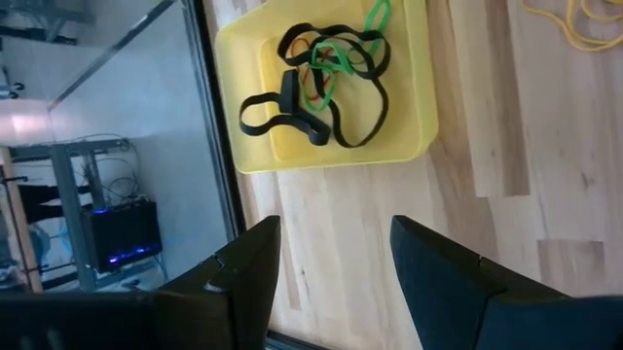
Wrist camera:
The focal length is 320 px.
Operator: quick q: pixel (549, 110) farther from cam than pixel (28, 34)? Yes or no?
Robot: No.
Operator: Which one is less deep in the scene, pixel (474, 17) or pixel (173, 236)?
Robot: Pixel (474, 17) is nearer.
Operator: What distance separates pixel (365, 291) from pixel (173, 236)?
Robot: Best guess: 2.575 m.
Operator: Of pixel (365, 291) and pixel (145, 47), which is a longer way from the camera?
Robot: Pixel (145, 47) lies farther out.
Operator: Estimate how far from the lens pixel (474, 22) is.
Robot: Depth: 0.276 m.
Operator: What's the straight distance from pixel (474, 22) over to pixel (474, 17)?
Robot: Just about 0.005 m.
